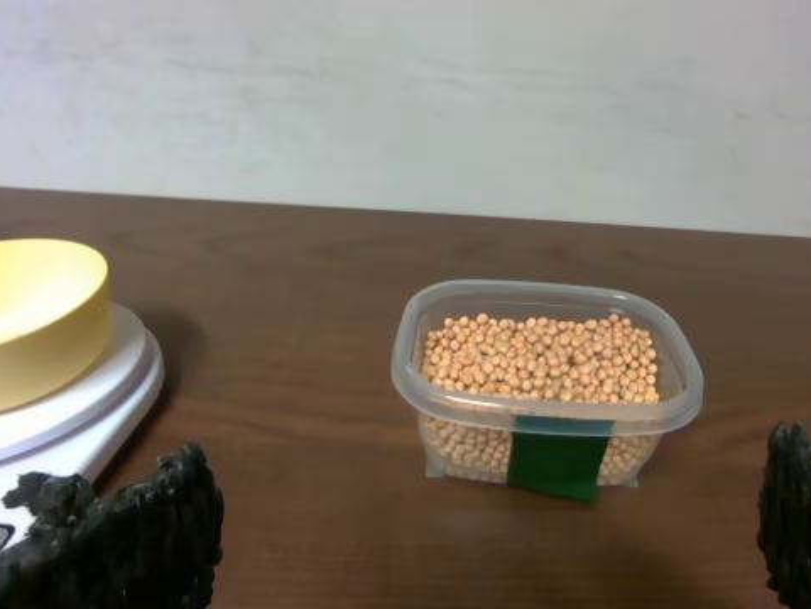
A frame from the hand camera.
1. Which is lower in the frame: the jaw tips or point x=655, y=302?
The jaw tips.
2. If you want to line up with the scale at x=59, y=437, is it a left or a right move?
Left.
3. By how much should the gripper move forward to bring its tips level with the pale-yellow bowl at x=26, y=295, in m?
0.228 meters.
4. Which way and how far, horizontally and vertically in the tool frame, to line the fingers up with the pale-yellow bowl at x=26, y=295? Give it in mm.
Left 276 millimeters, then down 63 millimeters.
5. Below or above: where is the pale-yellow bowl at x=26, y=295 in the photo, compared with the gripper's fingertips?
Above.
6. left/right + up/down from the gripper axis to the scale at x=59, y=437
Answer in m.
Left 0.213 meters, then down 0.107 meters.
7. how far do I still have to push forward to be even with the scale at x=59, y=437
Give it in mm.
149 millimeters.
